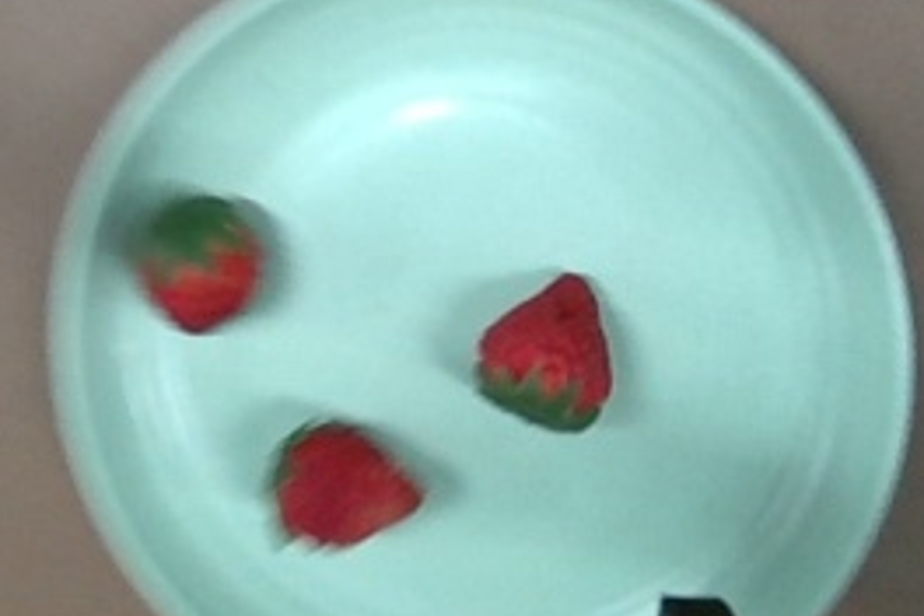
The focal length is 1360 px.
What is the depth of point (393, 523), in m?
0.34
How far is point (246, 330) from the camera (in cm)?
34.9
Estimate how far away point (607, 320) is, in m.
0.33
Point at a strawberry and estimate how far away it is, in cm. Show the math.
Position in the image: (547, 362)
Edges: (476, 373), (606, 344)
Apparent size = √((606 - 476)² + (373 - 344)²) = 133 px
True size ≈ 3.1 cm
Depth = focal length · true size / apparent size = 1360 · 3.1 / 133 = 31.7 cm
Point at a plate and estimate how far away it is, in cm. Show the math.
Position in the image: (460, 117)
Edges: (50, 348), (911, 348)
Apparent size = 911 - 50 = 861 px
True size ≈ 20.1 cm
Depth = focal length · true size / apparent size = 1360 · 20.1 / 861 = 31.7 cm
